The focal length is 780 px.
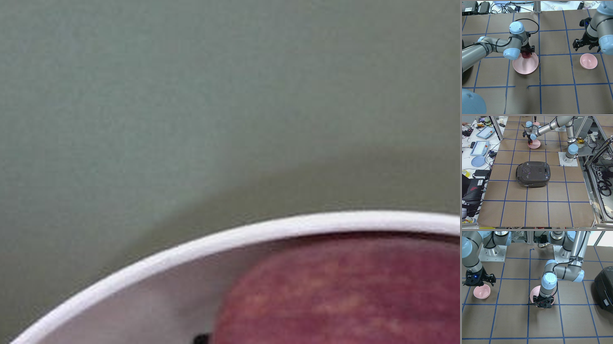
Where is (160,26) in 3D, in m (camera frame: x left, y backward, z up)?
(0.013, -0.159, 0.029)

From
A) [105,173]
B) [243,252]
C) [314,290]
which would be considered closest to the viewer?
[314,290]

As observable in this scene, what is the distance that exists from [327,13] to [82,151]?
2.27 inches

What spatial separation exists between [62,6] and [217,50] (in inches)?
1.23

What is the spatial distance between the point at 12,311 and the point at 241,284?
0.211ft

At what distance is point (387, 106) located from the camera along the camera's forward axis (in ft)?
0.515

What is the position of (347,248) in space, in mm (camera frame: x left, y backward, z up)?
(-20, -134, -13)

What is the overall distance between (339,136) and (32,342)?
0.230 feet

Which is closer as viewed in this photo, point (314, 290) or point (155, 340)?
point (314, 290)

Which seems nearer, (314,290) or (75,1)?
(314,290)

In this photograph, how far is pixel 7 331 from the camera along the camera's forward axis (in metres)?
0.179

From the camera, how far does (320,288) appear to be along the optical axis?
0.412 ft

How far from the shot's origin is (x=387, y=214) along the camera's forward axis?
14.0cm

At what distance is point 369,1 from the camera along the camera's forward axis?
0.153 metres

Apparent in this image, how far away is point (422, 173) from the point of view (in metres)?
0.159

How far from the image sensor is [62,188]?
6.67 inches

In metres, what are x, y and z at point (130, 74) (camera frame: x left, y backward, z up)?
(0.019, -0.162, 0.020)

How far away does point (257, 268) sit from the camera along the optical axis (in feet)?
0.457

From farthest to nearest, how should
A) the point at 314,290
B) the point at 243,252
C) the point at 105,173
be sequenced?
the point at 105,173, the point at 243,252, the point at 314,290

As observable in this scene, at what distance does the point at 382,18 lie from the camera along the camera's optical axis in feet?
0.503

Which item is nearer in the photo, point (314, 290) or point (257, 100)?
point (314, 290)

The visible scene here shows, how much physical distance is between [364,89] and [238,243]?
4.2cm

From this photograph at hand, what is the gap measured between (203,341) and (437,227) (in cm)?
4.8
